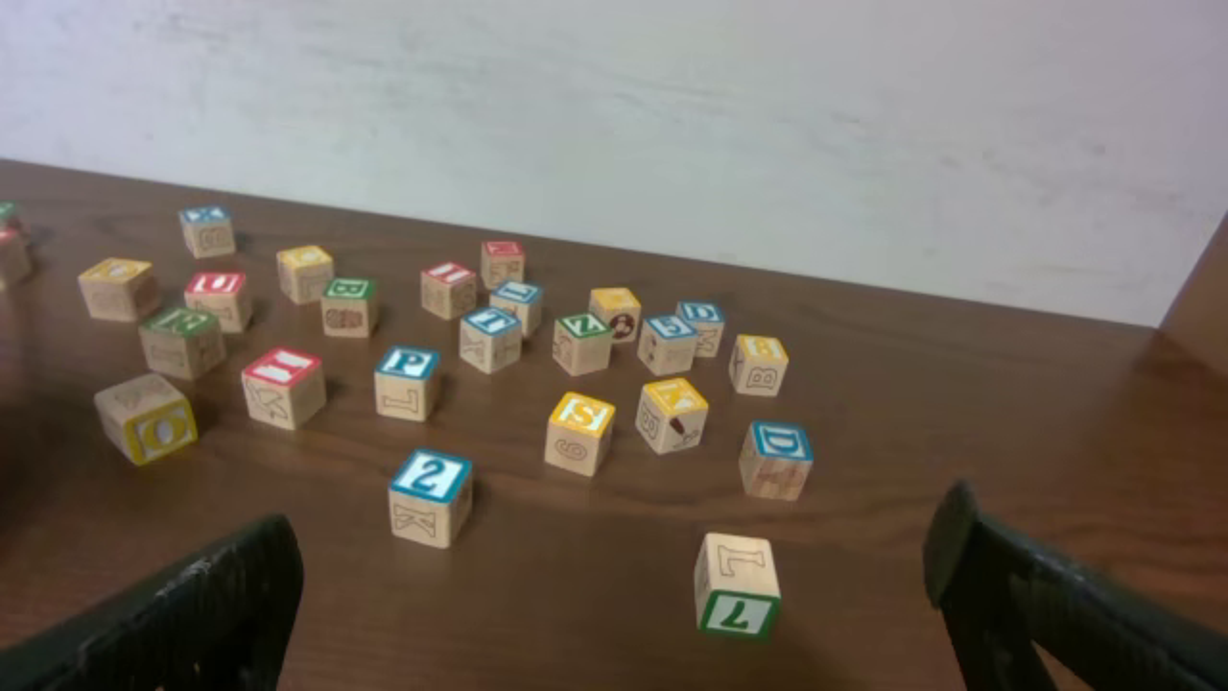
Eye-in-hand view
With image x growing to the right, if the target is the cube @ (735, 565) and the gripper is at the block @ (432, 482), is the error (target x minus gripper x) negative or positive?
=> positive
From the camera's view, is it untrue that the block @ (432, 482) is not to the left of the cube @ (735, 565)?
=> yes
